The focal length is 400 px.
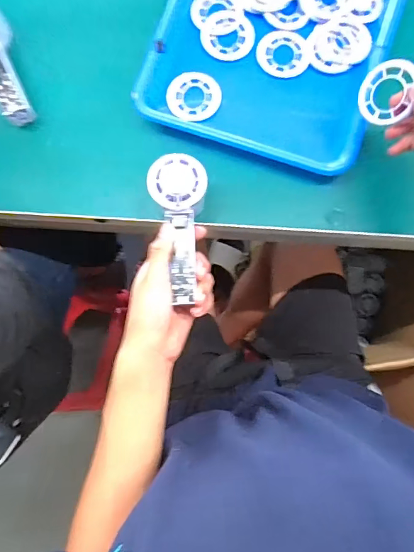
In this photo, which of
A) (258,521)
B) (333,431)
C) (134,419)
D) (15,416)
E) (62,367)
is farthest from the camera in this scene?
(62,367)

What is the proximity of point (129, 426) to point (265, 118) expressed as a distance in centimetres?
36.2

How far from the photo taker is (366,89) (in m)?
0.392

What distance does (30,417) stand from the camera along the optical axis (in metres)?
0.581

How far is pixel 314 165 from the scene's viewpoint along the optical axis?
0.432 metres

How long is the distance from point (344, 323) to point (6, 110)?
0.564 metres

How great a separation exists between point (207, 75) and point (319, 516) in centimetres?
44.2

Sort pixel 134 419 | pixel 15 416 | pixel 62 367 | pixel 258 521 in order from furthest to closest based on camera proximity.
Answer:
pixel 62 367
pixel 15 416
pixel 134 419
pixel 258 521

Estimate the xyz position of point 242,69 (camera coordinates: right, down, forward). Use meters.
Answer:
(0.042, -0.241, 0.465)

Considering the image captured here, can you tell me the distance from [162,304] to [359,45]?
369 mm

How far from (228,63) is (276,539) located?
0.466m

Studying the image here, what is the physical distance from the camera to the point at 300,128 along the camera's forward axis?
17.95 inches

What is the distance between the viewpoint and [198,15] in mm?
474

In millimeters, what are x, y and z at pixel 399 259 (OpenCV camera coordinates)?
(455, -39, 940)

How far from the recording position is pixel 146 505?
30.1 centimetres

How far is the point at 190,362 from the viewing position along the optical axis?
1.933ft

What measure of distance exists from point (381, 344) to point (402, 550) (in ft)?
2.666

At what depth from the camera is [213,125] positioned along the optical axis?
460mm

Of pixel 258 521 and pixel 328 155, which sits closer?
pixel 258 521

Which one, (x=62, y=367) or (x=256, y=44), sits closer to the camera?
(x=256, y=44)

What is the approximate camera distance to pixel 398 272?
94.3cm

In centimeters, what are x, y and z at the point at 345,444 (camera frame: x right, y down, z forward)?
(10.9, 13.3, 31.3)

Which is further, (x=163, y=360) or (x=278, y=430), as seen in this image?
(x=163, y=360)
